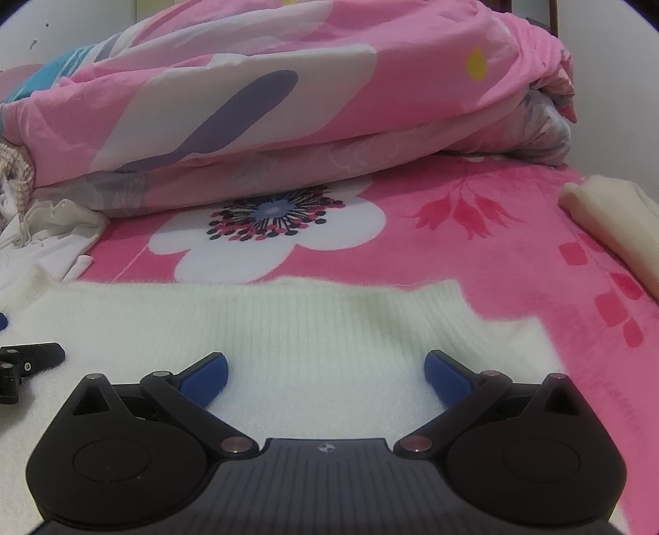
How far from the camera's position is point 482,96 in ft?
1.057

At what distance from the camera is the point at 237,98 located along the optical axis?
0.733ft

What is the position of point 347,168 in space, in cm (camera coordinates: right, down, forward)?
(2.3, -12.6, 32.4)

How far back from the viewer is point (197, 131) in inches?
9.43

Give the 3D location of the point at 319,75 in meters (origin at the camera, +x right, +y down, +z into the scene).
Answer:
(-0.007, -0.179, 0.223)

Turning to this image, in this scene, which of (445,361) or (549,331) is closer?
(445,361)

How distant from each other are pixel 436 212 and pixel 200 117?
0.250m

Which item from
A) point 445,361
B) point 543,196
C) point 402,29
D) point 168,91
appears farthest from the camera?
point 543,196

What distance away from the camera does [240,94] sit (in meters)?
0.221

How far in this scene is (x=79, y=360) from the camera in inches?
4.82

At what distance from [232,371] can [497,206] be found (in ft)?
1.093

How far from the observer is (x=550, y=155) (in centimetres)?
46.5

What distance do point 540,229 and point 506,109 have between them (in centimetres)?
22.5

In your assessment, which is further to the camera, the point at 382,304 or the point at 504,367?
the point at 382,304

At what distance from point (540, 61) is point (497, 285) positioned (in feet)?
1.657

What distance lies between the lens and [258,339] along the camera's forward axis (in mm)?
139

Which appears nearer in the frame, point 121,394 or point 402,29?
point 121,394

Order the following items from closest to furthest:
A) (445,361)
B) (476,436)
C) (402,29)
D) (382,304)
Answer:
(476,436)
(445,361)
(382,304)
(402,29)

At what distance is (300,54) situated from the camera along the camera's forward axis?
0.209 metres

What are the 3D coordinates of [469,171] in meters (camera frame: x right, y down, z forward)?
(0.208, -0.163, 0.395)

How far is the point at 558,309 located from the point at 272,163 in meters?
0.299

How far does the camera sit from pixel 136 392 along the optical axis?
0.077 metres

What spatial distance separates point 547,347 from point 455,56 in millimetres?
330
